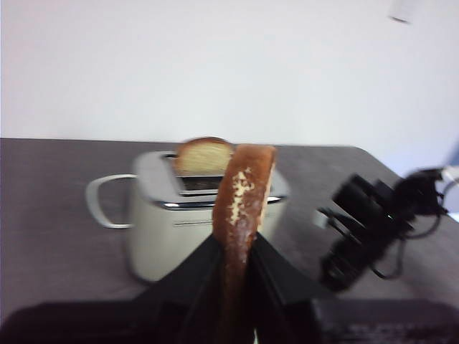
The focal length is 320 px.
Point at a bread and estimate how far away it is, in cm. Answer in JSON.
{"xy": [204, 155], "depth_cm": 54.5}
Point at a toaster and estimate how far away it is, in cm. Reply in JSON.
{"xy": [171, 204], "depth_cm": 45.2}
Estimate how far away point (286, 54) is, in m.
0.981
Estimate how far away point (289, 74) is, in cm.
102.7
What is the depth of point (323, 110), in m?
1.173
